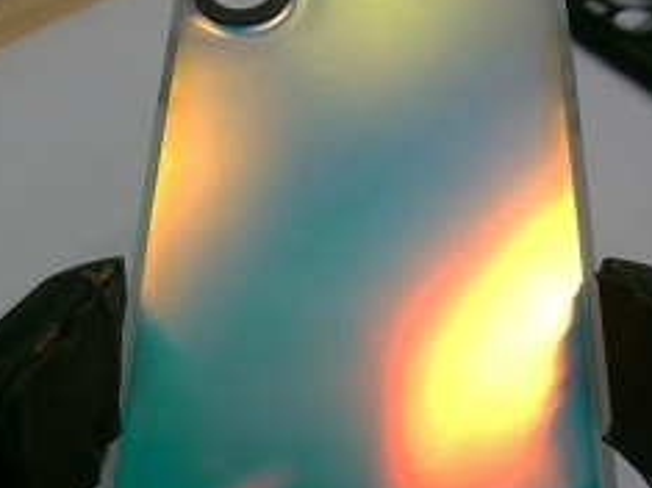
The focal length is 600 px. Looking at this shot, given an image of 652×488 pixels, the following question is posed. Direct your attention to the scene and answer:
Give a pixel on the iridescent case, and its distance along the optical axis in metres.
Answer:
[339, 220], 0.087 metres

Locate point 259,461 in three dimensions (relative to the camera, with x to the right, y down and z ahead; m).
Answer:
(-0.009, 0.029, 0.078)

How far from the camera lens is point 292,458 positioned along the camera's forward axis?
0.257ft

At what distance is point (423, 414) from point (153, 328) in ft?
0.129

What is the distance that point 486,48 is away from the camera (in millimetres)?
98

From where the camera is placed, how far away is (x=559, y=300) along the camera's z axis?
0.274 feet

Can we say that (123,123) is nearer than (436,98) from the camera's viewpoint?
No

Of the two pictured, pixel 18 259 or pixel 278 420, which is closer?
pixel 278 420

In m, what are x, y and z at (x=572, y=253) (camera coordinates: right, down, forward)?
(0.034, 0.001, 0.086)

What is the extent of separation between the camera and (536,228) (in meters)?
0.087

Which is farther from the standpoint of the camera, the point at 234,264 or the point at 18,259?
the point at 18,259

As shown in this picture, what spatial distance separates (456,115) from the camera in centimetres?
9.3

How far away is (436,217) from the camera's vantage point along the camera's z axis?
3.43 inches

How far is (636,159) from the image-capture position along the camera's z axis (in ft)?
0.799

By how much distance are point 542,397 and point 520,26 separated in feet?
0.192

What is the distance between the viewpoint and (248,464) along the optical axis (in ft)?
0.256
